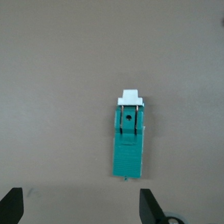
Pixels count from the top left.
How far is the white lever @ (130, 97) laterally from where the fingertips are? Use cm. right: 6.8 centimeters
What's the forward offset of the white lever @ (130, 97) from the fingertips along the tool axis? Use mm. 155 millimeters
